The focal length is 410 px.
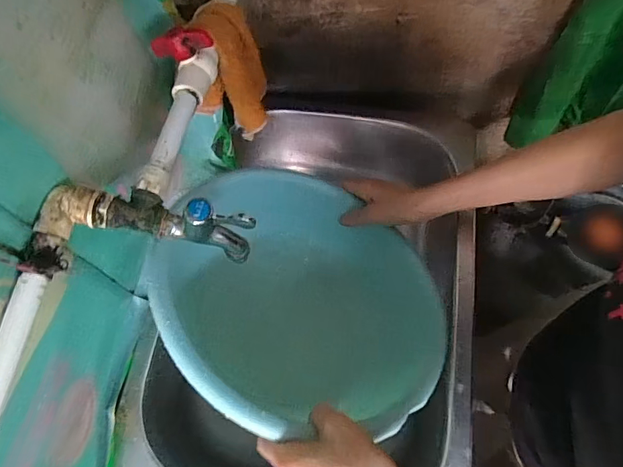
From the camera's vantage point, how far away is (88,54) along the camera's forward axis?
36.2 centimetres

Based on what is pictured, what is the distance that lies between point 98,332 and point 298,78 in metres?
0.44

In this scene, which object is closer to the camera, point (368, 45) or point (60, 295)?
point (60, 295)

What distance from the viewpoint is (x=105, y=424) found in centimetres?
46.1

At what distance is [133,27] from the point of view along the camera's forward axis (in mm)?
422

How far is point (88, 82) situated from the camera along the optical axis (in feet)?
1.19

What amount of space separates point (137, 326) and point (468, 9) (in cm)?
58.4

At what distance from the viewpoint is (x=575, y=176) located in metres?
0.42

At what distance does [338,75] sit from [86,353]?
500mm

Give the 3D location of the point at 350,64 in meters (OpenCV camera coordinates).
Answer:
(0.056, -0.249, 0.612)

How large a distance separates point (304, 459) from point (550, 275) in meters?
0.62

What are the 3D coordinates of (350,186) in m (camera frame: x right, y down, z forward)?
(0.054, -0.066, 0.580)

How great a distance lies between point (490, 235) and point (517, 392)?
442mm

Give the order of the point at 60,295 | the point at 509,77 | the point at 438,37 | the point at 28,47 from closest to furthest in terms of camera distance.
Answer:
1. the point at 28,47
2. the point at 60,295
3. the point at 438,37
4. the point at 509,77

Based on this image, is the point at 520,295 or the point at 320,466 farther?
the point at 520,295

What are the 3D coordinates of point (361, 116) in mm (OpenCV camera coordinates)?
(75, -175, 625)

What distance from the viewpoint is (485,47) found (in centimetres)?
59.6

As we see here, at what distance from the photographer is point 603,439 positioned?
0.836 ft

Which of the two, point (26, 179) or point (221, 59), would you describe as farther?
point (221, 59)

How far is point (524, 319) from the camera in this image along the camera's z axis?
67.4cm

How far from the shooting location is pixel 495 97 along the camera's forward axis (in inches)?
27.24

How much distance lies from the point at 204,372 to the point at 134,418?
18.6 cm

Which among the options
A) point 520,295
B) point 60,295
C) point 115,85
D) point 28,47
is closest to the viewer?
point 28,47
